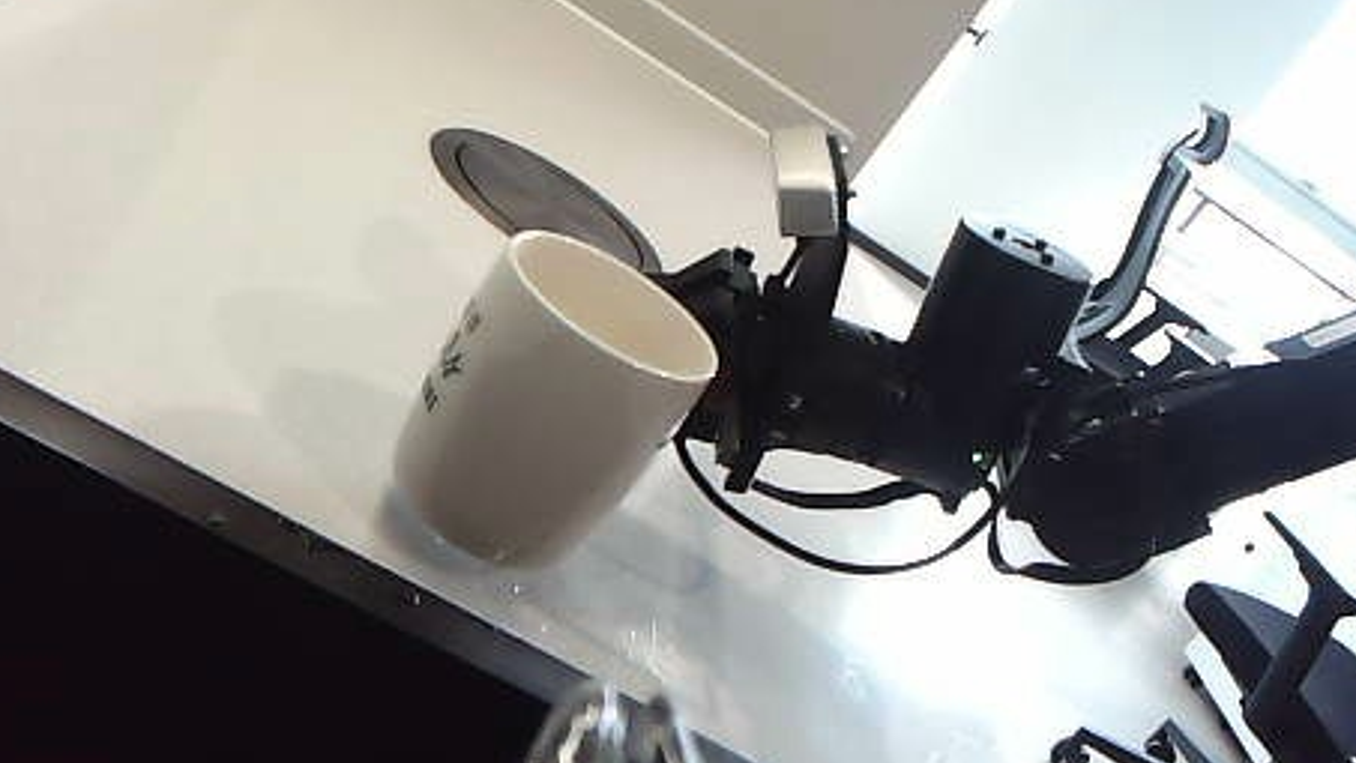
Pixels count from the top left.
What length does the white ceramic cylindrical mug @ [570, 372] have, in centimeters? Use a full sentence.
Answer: A ruler laid along the white ceramic cylindrical mug @ [570, 372] would read about 12cm.
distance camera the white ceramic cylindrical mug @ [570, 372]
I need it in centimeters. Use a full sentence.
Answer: The white ceramic cylindrical mug @ [570, 372] lies at roughly 45cm from the camera.
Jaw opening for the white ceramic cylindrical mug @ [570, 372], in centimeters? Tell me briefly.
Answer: Width-wise, the white ceramic cylindrical mug @ [570, 372] comes in at 8cm.
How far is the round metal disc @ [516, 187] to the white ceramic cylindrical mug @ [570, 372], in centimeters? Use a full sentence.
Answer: Taking depth into account, the round metal disc @ [516, 187] and the white ceramic cylindrical mug @ [570, 372] are 41cm apart.
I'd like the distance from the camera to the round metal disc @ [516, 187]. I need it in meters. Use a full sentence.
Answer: The camera sees the round metal disc @ [516, 187] at a depth of 0.85m.
